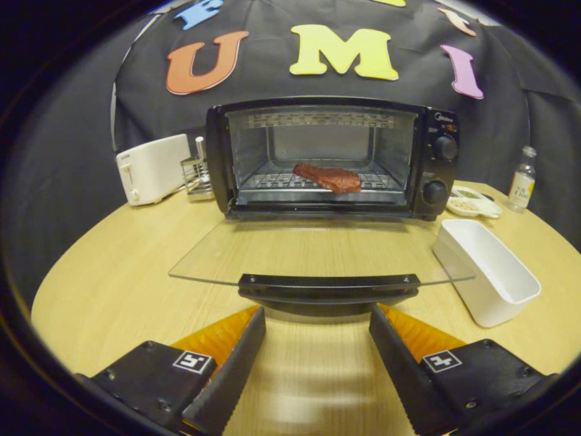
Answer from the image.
The distance between the camera and the black toaster oven at (439, 164) comes out to 22 cm.
In this image, the depth of the small plate at (474, 202) is roughly 32 cm.
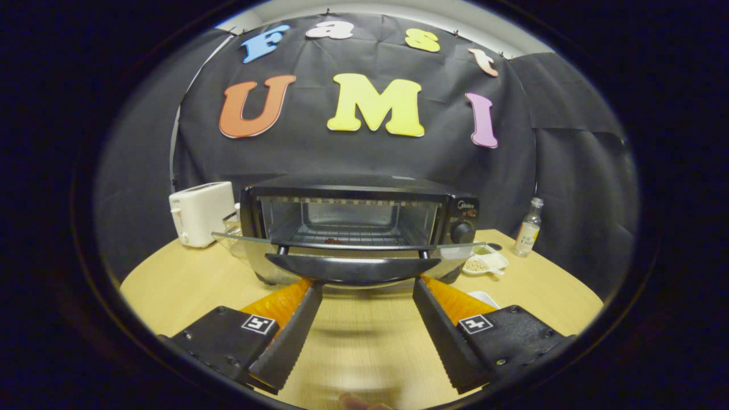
The distance between the camera and the spot at pixel (247, 159) comes out to 53 cm.
In this image, the depth of the black toaster oven at (364, 196) is roughly 22 cm.
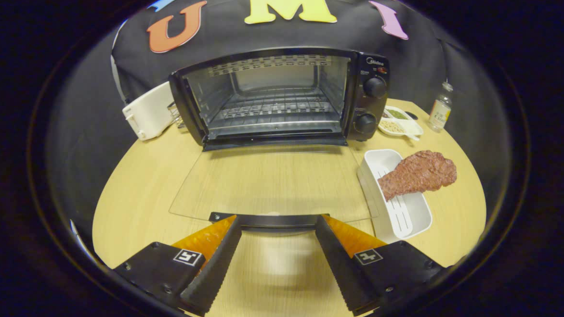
The distance between the camera and the door handle at (270, 220) comes out to 15 cm.
In this image, the depth of the toaster oven at (280, 98) is roughly 37 cm.
